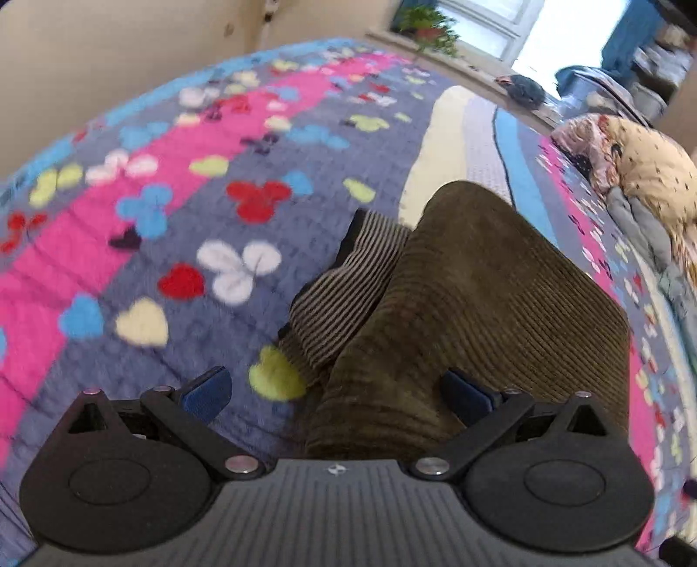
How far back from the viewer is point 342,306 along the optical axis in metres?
0.180

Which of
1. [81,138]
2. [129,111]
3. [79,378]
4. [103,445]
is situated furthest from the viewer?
[129,111]

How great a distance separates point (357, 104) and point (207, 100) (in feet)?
0.962

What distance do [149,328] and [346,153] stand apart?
1.118ft

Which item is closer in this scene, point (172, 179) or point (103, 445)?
point (103, 445)

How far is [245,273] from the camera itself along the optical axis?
0.814 feet

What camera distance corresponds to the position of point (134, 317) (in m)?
0.196

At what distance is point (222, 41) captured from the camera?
1.400 metres

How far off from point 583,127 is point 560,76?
1.250 m

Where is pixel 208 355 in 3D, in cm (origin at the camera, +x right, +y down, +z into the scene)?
(-8.7, 4.2, 20.0)

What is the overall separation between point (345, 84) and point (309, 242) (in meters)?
0.559

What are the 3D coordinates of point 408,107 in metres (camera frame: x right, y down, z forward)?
(0.161, -0.431, 0.660)

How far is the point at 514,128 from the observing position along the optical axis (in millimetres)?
1001

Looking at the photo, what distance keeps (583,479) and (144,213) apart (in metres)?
0.327

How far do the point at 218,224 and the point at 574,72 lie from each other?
268.2cm

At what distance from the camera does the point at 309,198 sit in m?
0.331

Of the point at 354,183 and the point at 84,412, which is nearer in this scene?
the point at 84,412

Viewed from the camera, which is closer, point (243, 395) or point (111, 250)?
point (243, 395)

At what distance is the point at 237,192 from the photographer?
0.304 meters

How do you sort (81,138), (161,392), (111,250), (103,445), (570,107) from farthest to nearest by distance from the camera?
1. (570,107)
2. (81,138)
3. (111,250)
4. (161,392)
5. (103,445)

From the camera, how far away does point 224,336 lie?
21.1 centimetres

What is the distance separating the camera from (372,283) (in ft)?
0.629

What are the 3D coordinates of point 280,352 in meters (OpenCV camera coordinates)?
(-0.040, 0.041, 0.218)
